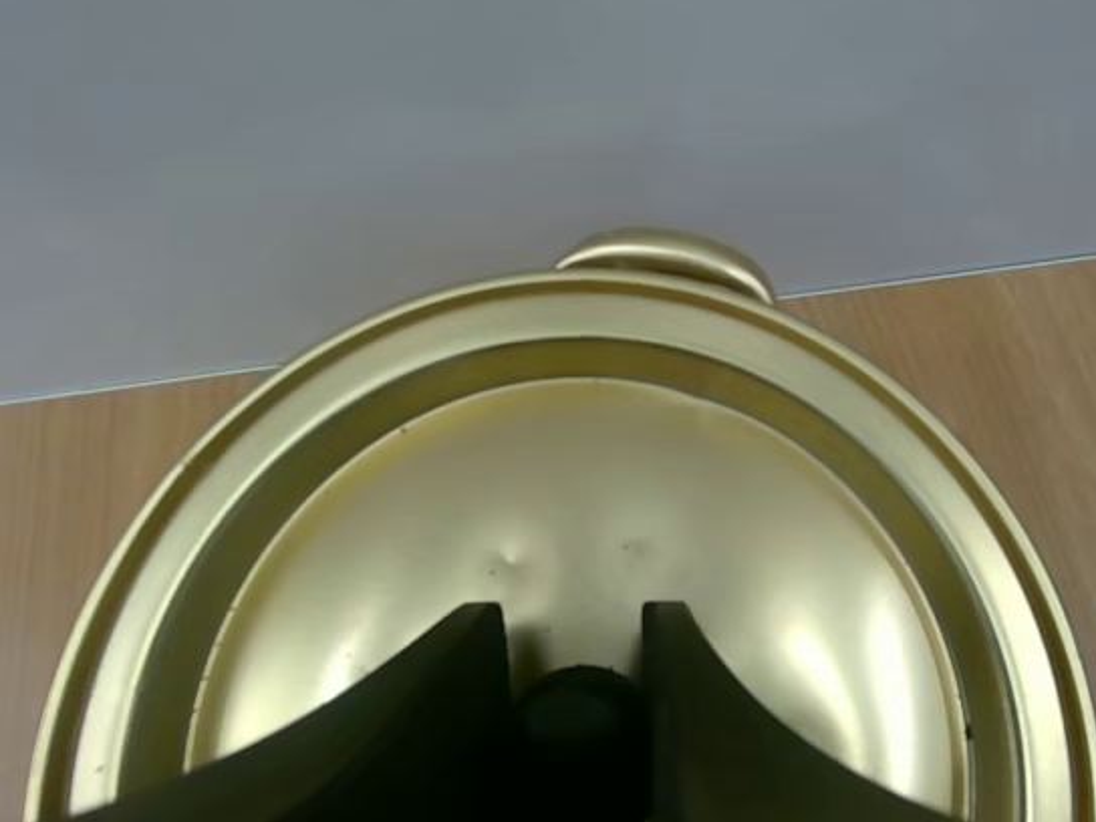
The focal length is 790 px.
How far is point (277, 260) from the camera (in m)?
0.193
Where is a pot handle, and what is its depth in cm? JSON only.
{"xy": [637, 248], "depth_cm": 15.0}
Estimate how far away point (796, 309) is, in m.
0.249
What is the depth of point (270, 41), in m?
0.132
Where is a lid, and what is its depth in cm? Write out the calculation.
Position in the image: (585, 440)
Edges: (146, 506), (1054, 597)
Span in the image = √((1054 − 146)² + (597 − 506)²) = 913 px
Real span ≈ 15.6 cm
Depth = focal length × real span / span in the image = 790 × 15.6 / 913 = 13.5 cm
